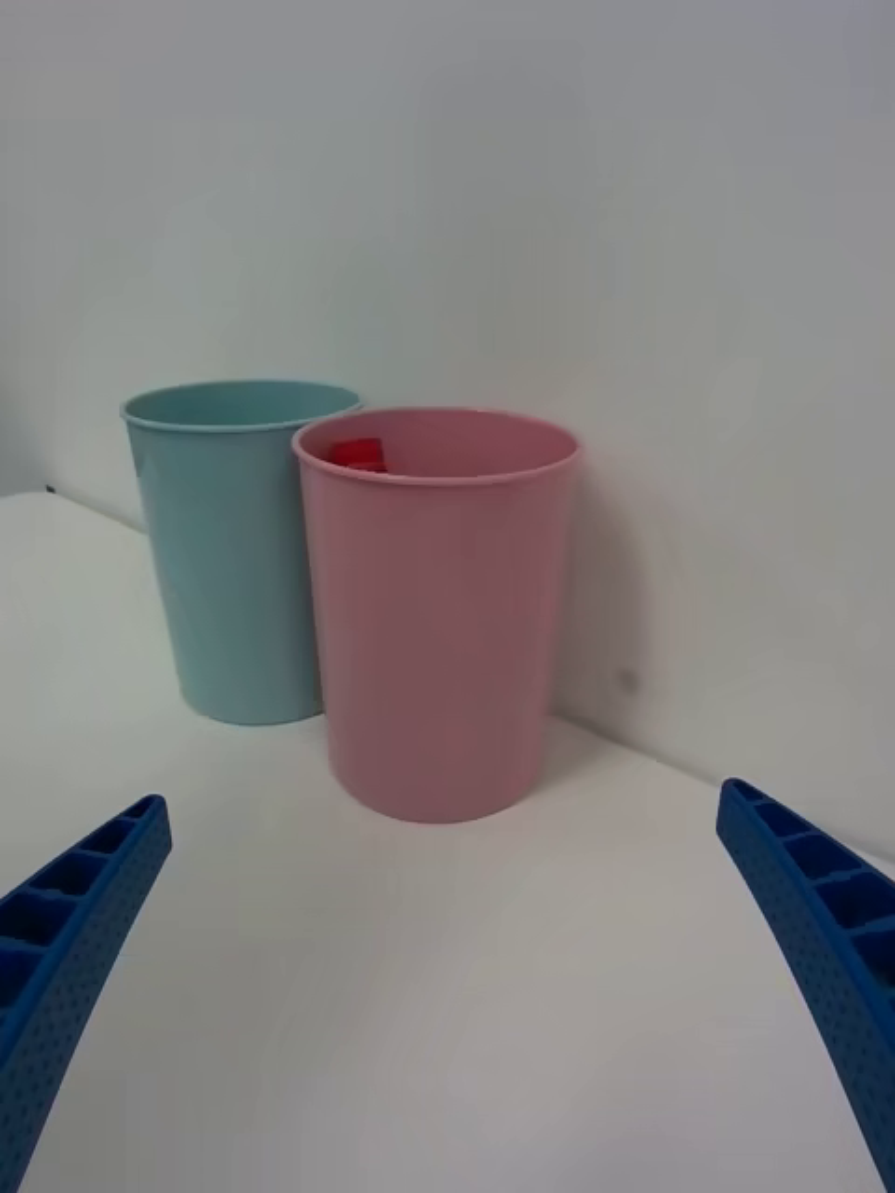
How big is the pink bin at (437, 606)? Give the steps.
True size ≈ 26.2 cm
Opposite edges: (436, 409), (436, 821)
Apparent size = 821 − 409 = 412 px
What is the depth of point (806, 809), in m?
0.441
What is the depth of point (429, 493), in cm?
34.6
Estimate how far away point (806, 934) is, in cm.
10.3
